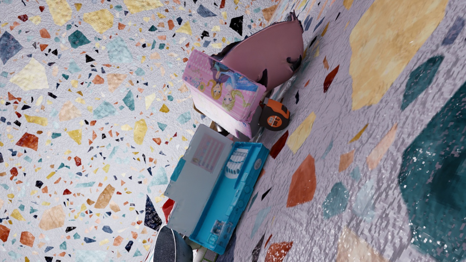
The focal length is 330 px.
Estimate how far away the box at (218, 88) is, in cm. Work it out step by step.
Opposite edges: (183, 73), (254, 114)
Real span ≈ 17.9 cm
Apparent span = √((254 - 183)² + (114 - 73)²) = 82 px
Distance from the camera = focal length × real span / apparent span = 330 × 17.9 / 82 = 72.0 cm
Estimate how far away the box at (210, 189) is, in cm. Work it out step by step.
Opposite edges: (252, 142), (202, 246)
Real span ≈ 23.6 cm
Apparent span = √((252 - 202)² + (246 - 142)²) = 115 px
Distance from the camera = focal length × real span / apparent span = 330 × 23.6 / 115 = 67.7 cm
